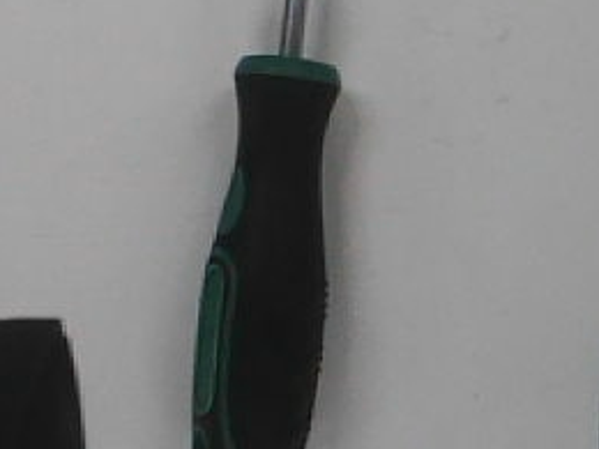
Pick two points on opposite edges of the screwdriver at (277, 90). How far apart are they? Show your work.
Physical size ~ 2.5 cm
Edges: (236, 87), (334, 96)
Apparent size = sqrt((334 - 236)**2 + (96 - 87)**2) = 98 px
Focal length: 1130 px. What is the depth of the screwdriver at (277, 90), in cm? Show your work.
Distance from the camera = focal length * physical size / apparent size = 1130 * 2.5 / 98 = 28.8 cm
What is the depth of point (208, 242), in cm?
30.0
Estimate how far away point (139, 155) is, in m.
0.304
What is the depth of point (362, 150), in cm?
29.5
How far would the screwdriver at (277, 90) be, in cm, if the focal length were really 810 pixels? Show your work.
Distance from the camera = focal length * physical size / apparent size = 810 * 2.5 / 98 = 20.7 cm
